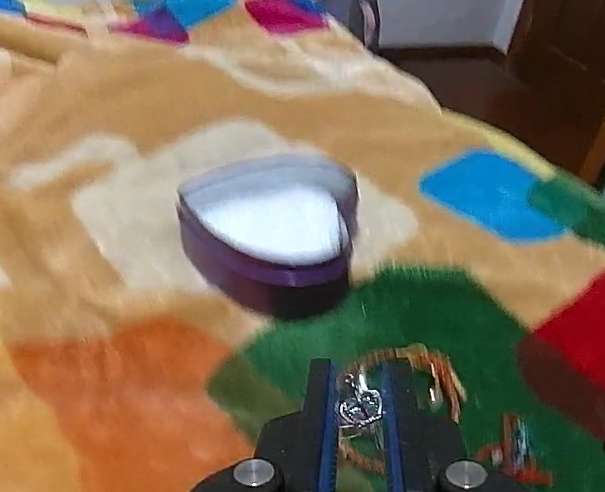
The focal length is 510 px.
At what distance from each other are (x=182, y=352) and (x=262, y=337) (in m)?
0.04

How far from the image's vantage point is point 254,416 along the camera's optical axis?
19.8 cm

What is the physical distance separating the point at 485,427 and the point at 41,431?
177 millimetres

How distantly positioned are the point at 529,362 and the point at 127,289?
0.669ft

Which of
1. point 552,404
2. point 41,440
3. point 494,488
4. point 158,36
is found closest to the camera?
point 494,488

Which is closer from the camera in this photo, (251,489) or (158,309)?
(251,489)

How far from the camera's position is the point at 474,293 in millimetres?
253

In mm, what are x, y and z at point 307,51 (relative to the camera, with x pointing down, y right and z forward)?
(-278, 3, 696)

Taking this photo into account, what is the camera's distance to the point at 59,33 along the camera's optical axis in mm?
525

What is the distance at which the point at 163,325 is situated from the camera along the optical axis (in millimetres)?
234

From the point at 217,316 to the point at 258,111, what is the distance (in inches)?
7.50

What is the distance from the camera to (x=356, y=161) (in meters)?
0.35

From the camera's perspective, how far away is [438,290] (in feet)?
0.83

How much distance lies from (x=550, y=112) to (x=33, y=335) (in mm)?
2102

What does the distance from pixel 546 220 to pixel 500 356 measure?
12.9 cm

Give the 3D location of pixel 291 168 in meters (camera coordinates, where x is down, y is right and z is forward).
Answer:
(-0.046, -0.007, 0.298)

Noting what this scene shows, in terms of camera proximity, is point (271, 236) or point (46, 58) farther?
point (46, 58)

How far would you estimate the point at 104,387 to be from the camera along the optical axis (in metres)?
0.19

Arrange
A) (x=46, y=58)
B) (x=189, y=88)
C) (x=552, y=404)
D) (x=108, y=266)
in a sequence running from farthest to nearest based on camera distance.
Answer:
(x=46, y=58)
(x=189, y=88)
(x=108, y=266)
(x=552, y=404)

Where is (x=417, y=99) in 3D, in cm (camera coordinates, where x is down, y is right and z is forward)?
(-18.9, 14.4, 62.6)

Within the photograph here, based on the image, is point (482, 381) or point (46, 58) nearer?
point (482, 381)

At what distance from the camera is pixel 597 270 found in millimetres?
271

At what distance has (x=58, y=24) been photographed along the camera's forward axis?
600 millimetres
